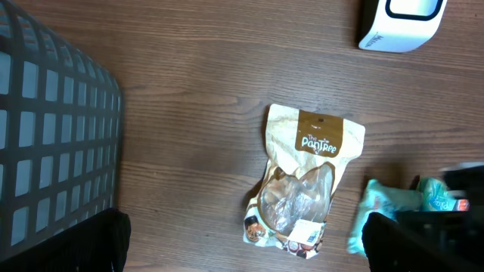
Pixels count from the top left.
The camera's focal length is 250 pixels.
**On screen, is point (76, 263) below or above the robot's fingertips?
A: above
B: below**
B: below

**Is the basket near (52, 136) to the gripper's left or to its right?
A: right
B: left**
B: left

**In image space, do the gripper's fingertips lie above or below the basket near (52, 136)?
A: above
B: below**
B: below

